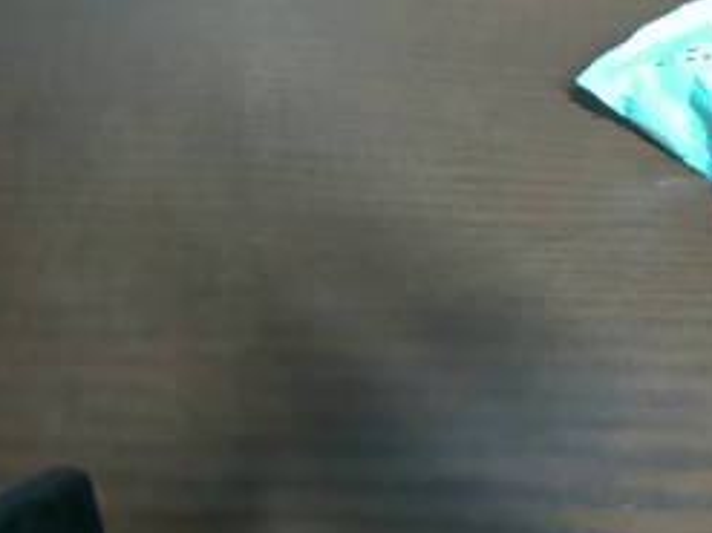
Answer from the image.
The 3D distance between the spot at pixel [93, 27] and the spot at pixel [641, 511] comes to 19.3 cm.
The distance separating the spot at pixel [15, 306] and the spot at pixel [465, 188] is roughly 10.9 cm.
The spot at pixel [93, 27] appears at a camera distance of 27.3 cm.
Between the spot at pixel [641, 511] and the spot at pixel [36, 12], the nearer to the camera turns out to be the spot at pixel [641, 511].
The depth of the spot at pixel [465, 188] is 24.9 cm.
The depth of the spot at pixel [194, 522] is 20.5 cm.
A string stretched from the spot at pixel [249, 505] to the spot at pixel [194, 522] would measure 1.1 cm.
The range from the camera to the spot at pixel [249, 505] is 20.6 cm.
